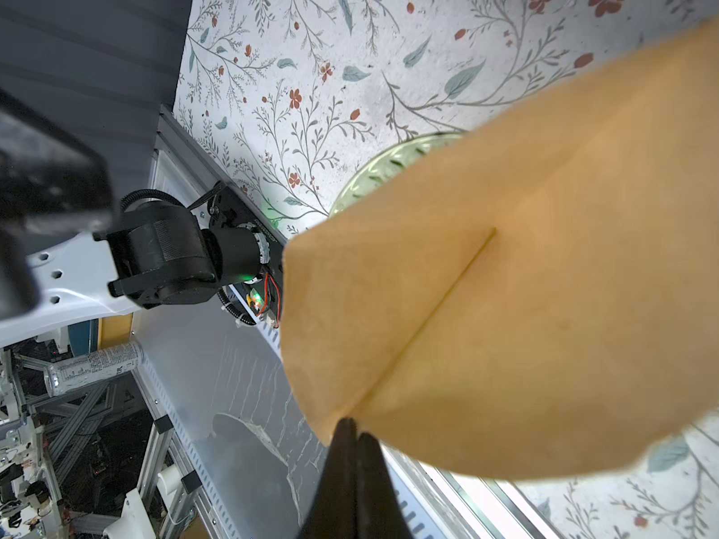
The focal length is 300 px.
distance camera to the surface at (x=333, y=478): 69 mm
distance camera to the surface at (x=659, y=510): 190 mm
distance camera to the surface at (x=375, y=441): 83 mm
distance camera to the surface at (x=197, y=431): 550 mm
distance camera to the surface at (x=390, y=63): 250 mm
distance camera to the surface at (x=266, y=18): 324 mm
the surface at (x=574, y=52) depth estimate: 182 mm
